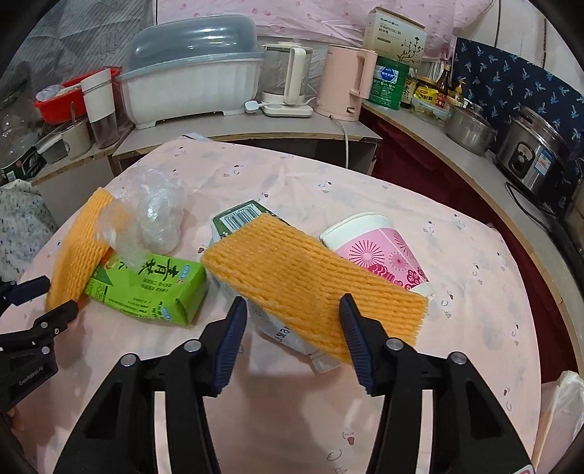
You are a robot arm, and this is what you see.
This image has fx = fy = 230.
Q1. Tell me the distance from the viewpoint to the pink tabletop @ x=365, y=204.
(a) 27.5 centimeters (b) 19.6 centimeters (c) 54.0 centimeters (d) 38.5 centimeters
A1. a

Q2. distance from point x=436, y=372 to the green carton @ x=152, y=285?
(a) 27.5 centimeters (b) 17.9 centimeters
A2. b

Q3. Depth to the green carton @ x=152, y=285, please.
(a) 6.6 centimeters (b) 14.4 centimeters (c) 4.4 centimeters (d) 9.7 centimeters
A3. b

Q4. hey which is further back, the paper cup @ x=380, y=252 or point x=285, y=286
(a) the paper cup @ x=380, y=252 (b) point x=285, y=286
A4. a

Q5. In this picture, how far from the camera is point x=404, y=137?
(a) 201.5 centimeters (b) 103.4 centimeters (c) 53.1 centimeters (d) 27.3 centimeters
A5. c

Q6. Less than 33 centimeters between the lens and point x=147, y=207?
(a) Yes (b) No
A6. a

